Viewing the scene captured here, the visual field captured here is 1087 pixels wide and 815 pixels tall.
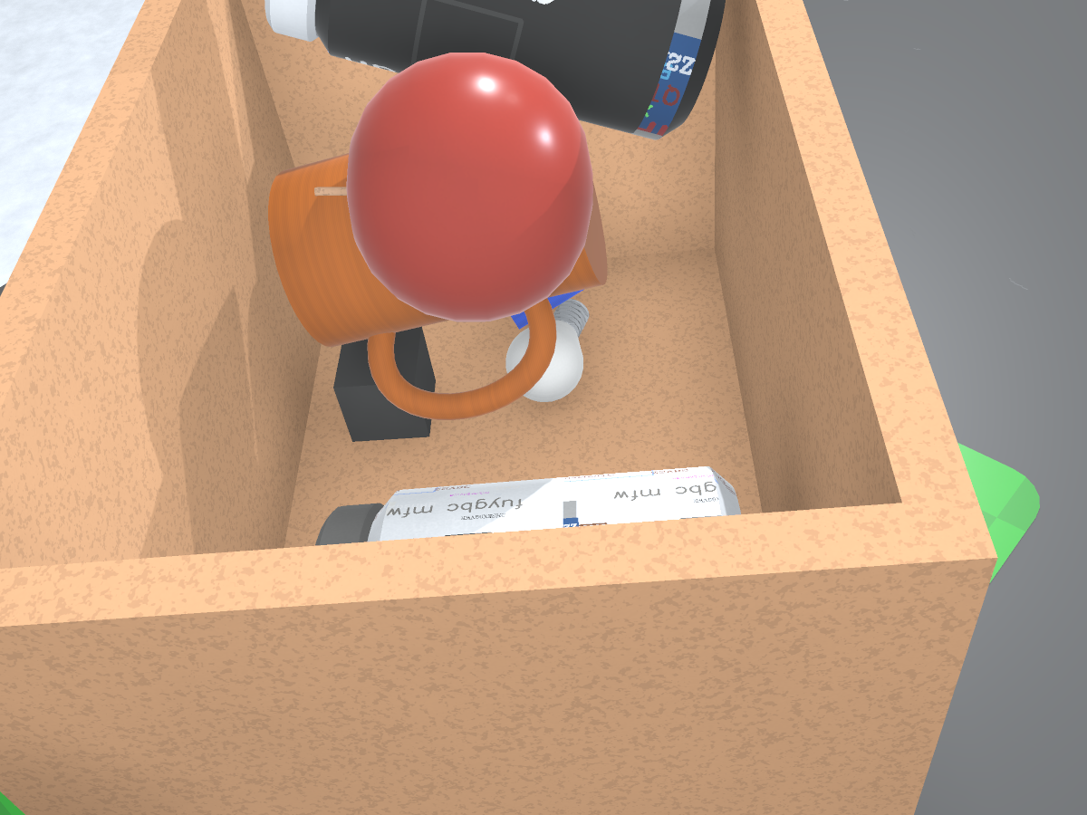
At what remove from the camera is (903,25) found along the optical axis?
24.26 inches

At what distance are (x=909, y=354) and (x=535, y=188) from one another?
119 millimetres

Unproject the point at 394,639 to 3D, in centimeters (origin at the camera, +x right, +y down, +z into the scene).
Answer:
(-2.6, 4.1, 19.8)

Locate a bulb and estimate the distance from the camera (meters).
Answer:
(564, 355), 0.427 meters

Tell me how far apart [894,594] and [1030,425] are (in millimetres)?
259

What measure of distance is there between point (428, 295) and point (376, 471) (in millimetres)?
136

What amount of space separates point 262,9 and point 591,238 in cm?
15.3

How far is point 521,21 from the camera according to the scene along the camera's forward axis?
32.5cm

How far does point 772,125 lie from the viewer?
0.989 feet

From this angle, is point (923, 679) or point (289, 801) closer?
point (923, 679)

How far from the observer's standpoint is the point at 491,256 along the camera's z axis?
0.298m

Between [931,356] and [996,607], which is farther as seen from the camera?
[931,356]

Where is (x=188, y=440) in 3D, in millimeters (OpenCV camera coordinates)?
(-105, 10, 329)

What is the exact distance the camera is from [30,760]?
0.757 ft

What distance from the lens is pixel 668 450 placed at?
42.2cm

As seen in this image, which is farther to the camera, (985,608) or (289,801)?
(985,608)

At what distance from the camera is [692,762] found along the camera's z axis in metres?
0.234

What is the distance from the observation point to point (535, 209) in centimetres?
29.7
